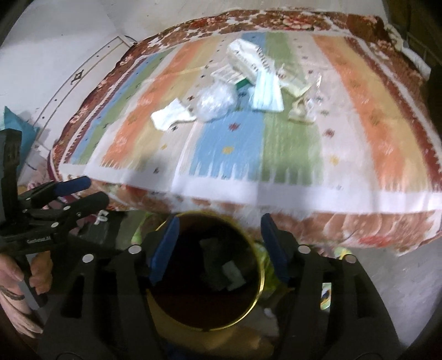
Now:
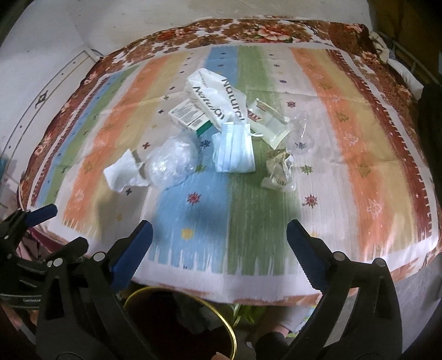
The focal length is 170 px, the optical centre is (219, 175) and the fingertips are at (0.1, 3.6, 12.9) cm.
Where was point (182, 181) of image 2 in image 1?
[225, 115]
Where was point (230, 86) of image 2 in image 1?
[262, 52]
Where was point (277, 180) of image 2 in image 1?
[301, 112]
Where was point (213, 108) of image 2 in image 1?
[249, 64]
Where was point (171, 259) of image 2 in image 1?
[211, 171]
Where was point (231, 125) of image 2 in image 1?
[264, 73]
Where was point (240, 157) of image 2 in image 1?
[271, 98]
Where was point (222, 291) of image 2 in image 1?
[256, 201]
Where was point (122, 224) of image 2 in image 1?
[166, 151]
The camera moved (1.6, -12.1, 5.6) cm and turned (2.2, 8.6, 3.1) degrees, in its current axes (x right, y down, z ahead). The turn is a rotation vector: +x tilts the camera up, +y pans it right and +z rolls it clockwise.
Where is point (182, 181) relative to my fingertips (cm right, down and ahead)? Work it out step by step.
Match in image 1: (225, 115)
Lens distortion: small
Corrected for the turn = (225, 115) rotated by (-2.2, -8.6, -3.1) degrees = (196, 122)
Shift in y = 122 − 181 = -59 px
Pixels from centre = 122 − 175 = -53 px
Depth = (focal length × move down − pixels from centre × move ahead) ÷ shift = (170 × (-12.1) − (-53) × 5.6) ÷ (-59) = (-2057 − (-296.8)) ÷ (-59) = -1760.2 ÷ (-59) = 29.8 cm
Right of the camera = (x − centre x) × depth ÷ focal length = (182 − 219) × 29.8 ÷ 170 = -6.5 cm
Down from the camera = (y − centre y) × depth ÷ focal length = (181 − 175) × 29.8 ÷ 170 = 1.1 cm
From the fingertips = (right, down, depth) − fingertips = (-6.5, 1.1, 29.8) − (0.1, 3.6, 12.9) = (-6.6, -2.5, 16.9) cm
Would closing now pinch that exact spot? no
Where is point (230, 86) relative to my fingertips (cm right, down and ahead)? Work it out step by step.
Match in image 1: (262, 52)
Lens distortion: too large to triangulate
Depth by eye ≈ 28.4 cm
Right of the camera ≈ 2.0 cm
Down from the camera ≈ -16.3 cm
From the fingertips = (right, down, depth) − fingertips = (2.0, -16.3, 28.4) − (0.1, 3.6, 12.9) = (1.9, -19.9, 15.5) cm
Would closing now pinch that exact spot? no
